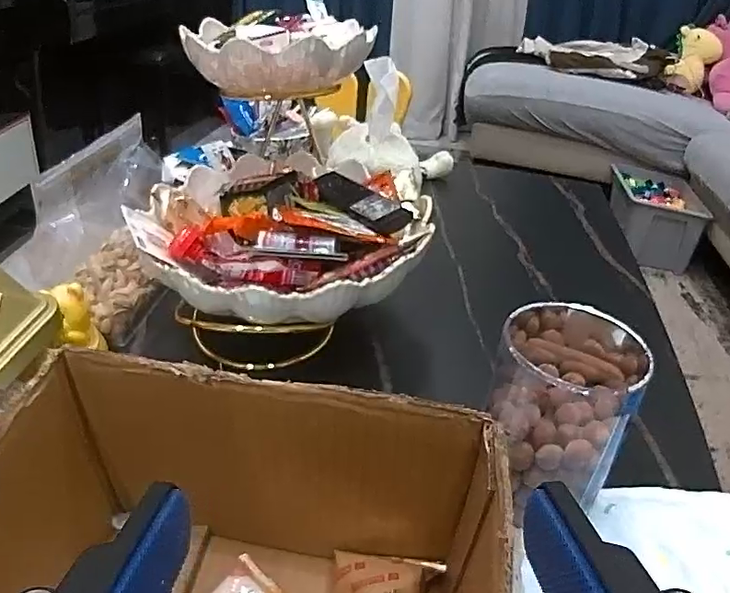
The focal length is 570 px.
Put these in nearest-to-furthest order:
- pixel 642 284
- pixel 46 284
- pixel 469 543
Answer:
1. pixel 469 543
2. pixel 46 284
3. pixel 642 284

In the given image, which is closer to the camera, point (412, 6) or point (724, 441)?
point (724, 441)

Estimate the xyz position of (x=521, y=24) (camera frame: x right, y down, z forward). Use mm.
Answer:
(698, -1227, 2276)

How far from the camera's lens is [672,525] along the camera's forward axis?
35.8 centimetres

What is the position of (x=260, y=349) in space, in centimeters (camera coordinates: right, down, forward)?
(-9.9, 4.9, 52.7)

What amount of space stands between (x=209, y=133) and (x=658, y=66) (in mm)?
1876

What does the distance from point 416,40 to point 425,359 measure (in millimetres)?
2112

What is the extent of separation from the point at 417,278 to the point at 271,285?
230 mm

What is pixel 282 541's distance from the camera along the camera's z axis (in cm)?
33.1

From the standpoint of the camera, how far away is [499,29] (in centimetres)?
229.6

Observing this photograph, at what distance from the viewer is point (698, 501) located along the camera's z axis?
0.380m

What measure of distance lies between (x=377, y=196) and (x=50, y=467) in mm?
370

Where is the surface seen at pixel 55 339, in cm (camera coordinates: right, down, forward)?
(-24.2, 3.1, 39.8)

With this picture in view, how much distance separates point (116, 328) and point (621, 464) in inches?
19.16

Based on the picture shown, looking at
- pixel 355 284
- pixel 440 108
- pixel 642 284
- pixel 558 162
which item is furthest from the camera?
pixel 440 108

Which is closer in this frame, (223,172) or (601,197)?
(223,172)

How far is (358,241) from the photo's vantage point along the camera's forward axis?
0.469 meters

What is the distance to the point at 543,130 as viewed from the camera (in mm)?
1703

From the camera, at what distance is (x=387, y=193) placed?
1.819 ft

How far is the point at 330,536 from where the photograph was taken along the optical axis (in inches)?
12.55

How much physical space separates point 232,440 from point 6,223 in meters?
1.572

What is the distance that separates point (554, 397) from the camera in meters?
0.300

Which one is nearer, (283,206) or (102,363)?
(102,363)
